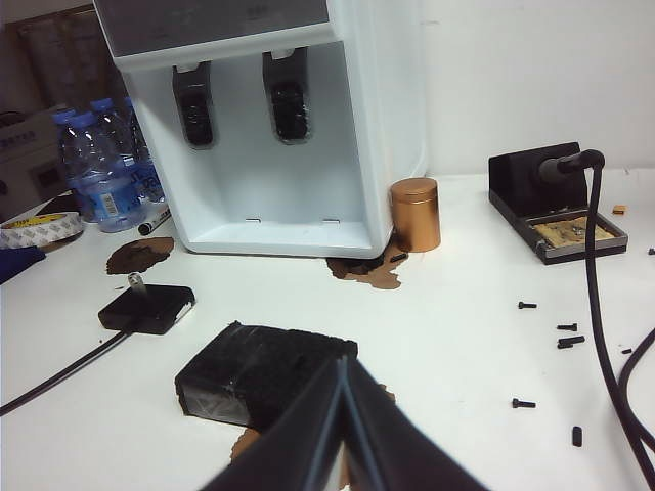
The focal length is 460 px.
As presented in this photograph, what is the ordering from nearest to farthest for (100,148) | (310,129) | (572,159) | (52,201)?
(572,159)
(310,129)
(100,148)
(52,201)

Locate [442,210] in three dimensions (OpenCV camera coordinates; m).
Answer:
(0.129, -0.040, 0.548)

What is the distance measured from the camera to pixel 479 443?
0.277m

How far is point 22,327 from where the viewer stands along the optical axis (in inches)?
18.36

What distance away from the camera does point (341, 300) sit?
417 millimetres

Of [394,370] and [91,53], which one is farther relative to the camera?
[91,53]

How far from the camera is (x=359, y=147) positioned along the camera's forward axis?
41.0 cm

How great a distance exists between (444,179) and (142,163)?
0.449m

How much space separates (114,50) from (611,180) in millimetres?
548

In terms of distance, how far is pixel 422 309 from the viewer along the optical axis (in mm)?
388

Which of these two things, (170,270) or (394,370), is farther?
(170,270)

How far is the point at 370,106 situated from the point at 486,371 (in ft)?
0.765

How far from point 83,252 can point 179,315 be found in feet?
0.890

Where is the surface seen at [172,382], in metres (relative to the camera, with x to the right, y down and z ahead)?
(-0.124, 0.106, 0.360)

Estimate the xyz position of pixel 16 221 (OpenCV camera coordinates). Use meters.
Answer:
(-0.456, -0.033, 0.673)

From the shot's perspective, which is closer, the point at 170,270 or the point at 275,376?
the point at 275,376

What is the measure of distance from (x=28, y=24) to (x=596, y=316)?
221.8cm

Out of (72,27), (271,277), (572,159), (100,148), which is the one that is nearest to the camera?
(572,159)

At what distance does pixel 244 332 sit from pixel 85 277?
11.91 inches

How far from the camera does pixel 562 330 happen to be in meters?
0.344

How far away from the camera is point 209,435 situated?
31.0 cm

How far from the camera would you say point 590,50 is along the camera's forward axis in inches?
20.89

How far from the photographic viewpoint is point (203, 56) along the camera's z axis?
40.5 cm
